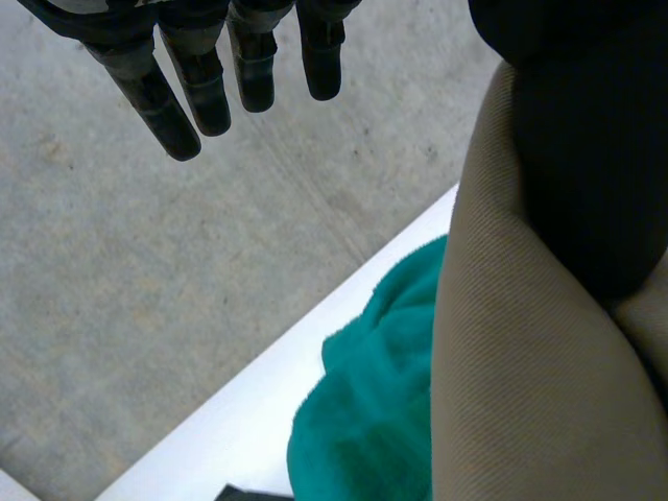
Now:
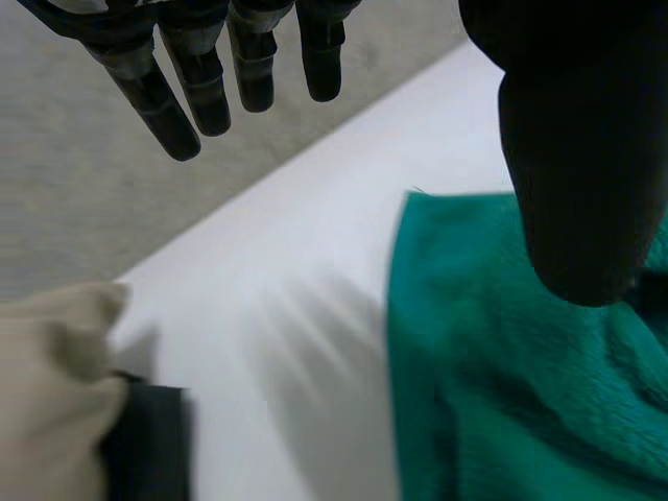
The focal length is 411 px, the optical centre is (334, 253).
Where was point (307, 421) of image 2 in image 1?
out of view
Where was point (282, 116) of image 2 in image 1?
[357, 220]
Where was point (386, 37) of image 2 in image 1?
[444, 135]
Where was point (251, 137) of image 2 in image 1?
[330, 243]
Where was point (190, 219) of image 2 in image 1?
[281, 326]
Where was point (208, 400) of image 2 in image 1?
out of view
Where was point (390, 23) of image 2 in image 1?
[446, 123]
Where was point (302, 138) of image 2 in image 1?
[377, 237]
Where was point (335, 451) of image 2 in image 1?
out of view
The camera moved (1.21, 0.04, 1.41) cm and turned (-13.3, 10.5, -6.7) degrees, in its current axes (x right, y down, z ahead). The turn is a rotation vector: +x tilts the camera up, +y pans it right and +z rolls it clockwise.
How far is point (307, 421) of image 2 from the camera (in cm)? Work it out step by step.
Same point in image 1: out of view, so can't triangulate
Depth ≈ 23.8 cm
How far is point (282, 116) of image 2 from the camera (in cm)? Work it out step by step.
Same point in image 1: (357, 220)
Lens distortion: small
With the camera's turn undone = (357, 220) rotated by (13.3, -10.5, 6.7) degrees = (290, 118)
Parallax in x = 290 − 282 = 8 px, too small to triangulate
Depth ≈ 63.1 cm
